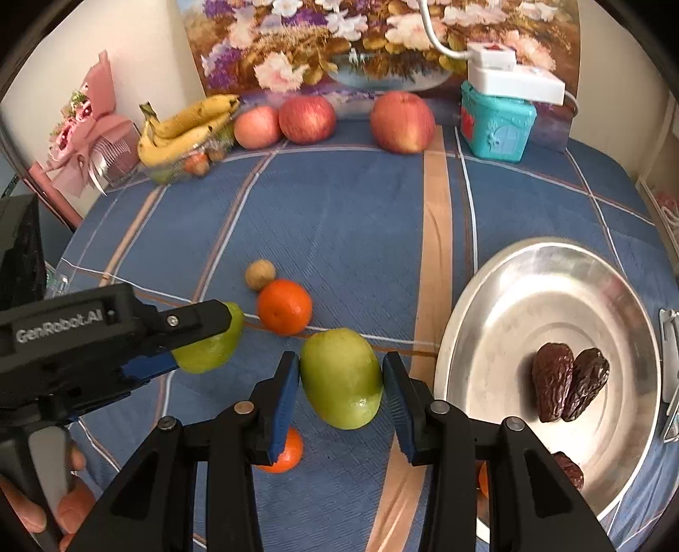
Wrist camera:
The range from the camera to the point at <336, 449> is 15 cm.
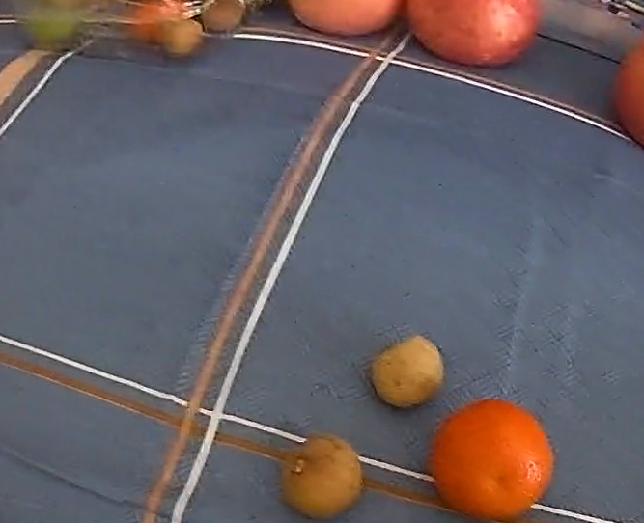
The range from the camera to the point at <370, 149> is 28 cm.
